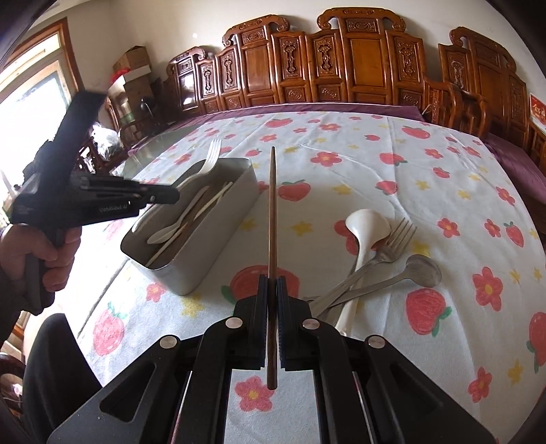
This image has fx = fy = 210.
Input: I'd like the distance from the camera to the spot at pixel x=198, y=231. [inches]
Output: 8.2 inches.
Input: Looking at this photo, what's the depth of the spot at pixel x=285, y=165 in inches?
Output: 14.3 inches.
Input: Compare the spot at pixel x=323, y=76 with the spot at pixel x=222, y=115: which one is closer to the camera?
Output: The spot at pixel x=323, y=76.
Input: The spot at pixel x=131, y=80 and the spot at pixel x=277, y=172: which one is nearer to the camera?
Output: The spot at pixel x=277, y=172.
